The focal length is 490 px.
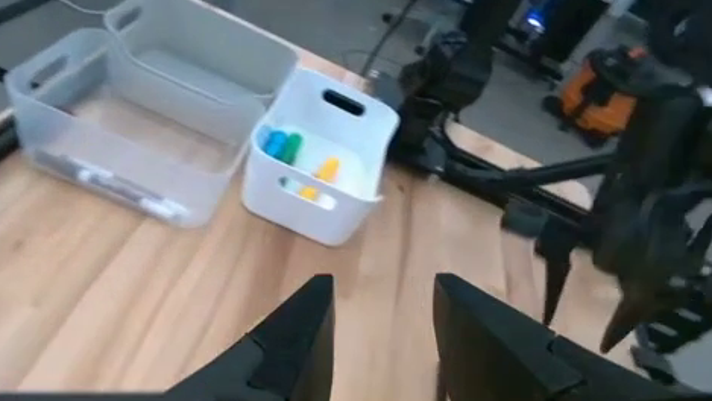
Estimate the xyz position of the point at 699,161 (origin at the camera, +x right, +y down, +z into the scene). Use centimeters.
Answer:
(22.7, -2.6, 33.0)

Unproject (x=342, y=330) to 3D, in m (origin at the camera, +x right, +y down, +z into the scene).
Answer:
(-0.013, 0.119, 0.448)

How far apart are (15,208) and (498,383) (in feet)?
1.459

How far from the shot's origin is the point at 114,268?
398mm

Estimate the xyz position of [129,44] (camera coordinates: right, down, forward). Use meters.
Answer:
(-0.265, -0.182, 0.569)

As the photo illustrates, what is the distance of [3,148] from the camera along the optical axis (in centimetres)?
42.3

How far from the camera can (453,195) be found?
26.90 inches

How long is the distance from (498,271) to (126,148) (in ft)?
1.437

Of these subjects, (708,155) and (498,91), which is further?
(498,91)

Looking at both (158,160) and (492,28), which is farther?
(492,28)

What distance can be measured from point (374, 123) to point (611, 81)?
3046 mm

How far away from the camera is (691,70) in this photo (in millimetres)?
339

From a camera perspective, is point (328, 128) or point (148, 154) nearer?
point (148, 154)

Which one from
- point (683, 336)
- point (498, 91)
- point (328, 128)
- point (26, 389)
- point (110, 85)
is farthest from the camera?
point (498, 91)

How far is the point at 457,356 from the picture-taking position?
0.088 meters

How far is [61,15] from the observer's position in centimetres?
202.0

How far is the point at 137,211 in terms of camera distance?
1.464 ft

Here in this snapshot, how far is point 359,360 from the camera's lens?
43.2 centimetres

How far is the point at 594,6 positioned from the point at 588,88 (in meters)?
0.739

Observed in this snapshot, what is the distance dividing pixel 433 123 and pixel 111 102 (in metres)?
0.394

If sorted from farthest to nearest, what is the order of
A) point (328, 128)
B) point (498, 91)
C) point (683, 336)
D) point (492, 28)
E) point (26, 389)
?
point (498, 91) → point (683, 336) → point (328, 128) → point (492, 28) → point (26, 389)

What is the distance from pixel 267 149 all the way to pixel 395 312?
23.0 cm

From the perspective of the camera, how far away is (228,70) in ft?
2.093
